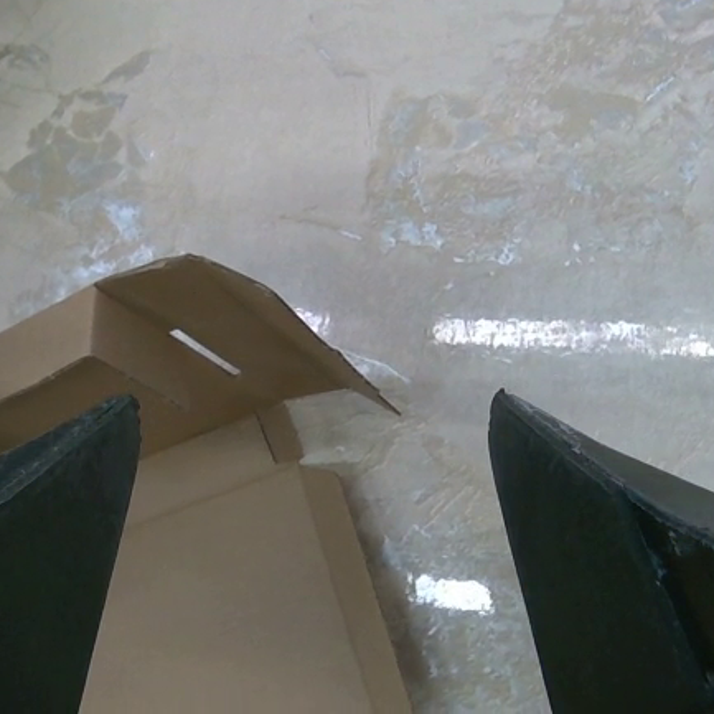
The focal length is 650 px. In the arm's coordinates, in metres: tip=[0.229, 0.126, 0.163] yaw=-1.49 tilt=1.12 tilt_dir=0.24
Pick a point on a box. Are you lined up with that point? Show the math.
Box: pixel (243, 610)
Going straight down, the gripper lands at: (424, 437)
Gap right in the picture ≈ -0.088 m
Gap up in the picture ≈ -0.077 m
Picture right, in the arm's axes = (cos(yaw), sin(yaw)) = (cos(-1.49), sin(-1.49)) = (0.081, -0.997)
Picture up, in the arm's axes = (-sin(yaw), cos(yaw)) = (0.997, 0.081)
Move = gap right × picture right + gap up × picture up = -0.088 × (0.081, -0.997) + (-0.077) × (0.997, 0.081) = (-0.084, 0.081) m
Goal = tip + move = (0.229, 0.126) + (-0.084, 0.081) = (0.145, 0.207) m
Distance to move = √((-0.084)² + 0.081²) = 0.117 m
Lined up (within 0.02 m)? 0.117 ≥ 0.02, so no
